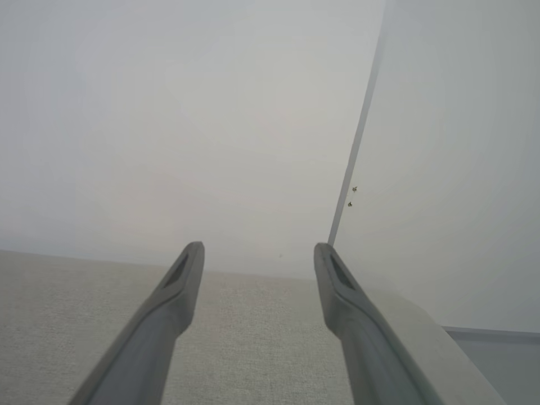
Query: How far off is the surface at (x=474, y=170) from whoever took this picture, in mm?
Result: 653 mm.
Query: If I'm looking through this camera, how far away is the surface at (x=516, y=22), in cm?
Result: 54.4 cm.
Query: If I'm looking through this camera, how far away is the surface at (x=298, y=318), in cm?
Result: 36.5 cm.
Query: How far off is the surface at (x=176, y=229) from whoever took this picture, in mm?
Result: 575 mm.
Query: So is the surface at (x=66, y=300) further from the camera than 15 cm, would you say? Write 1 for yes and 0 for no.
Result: 1
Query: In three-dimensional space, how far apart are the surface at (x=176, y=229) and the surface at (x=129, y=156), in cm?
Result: 17.3 cm.
